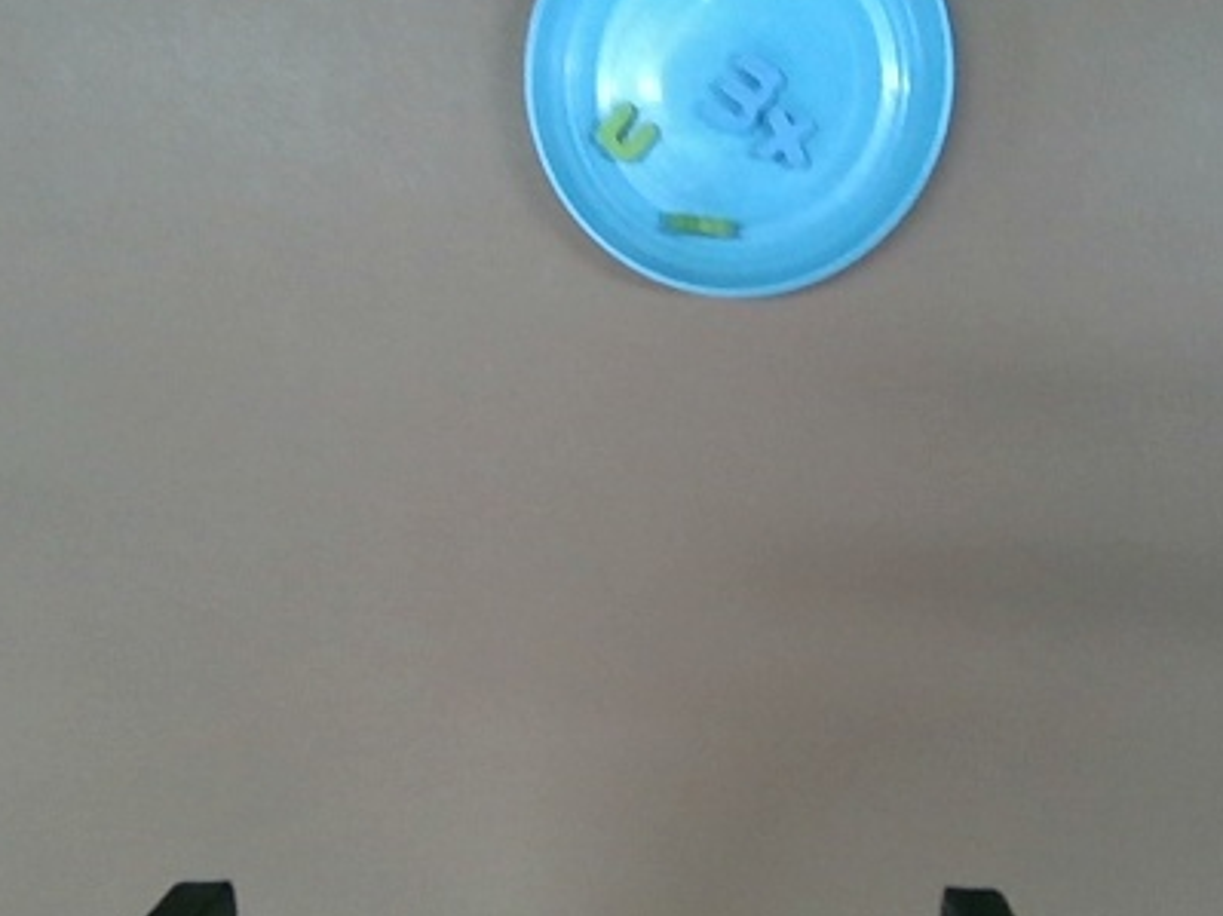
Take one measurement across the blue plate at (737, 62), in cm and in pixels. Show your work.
Physical size ≈ 19.7 cm
Opposite edges: (528, 71), (951, 71)
Size in pixels = 951 - 528 = 423 px
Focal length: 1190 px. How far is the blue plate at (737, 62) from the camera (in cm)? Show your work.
Distance from the camera = focal length * physical size / size in pixels = 1190 * 19.7 / 423 = 55.4 cm
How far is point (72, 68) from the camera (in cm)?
58.4
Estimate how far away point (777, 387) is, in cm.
61.3
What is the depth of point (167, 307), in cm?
61.2
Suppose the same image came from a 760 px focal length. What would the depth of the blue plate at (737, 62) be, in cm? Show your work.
Distance from the camera = focal length * physical size / size in pixels = 760 * 19.7 / 423 = 35.4 cm
